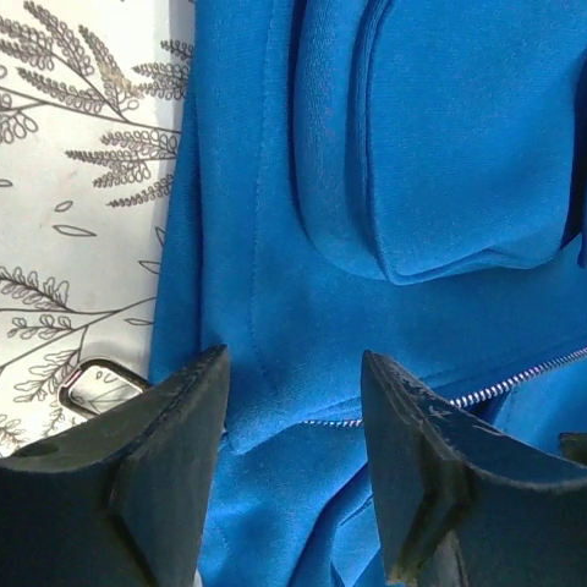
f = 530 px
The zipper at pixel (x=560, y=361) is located 12.7 centimetres from the end effector's fingertips.
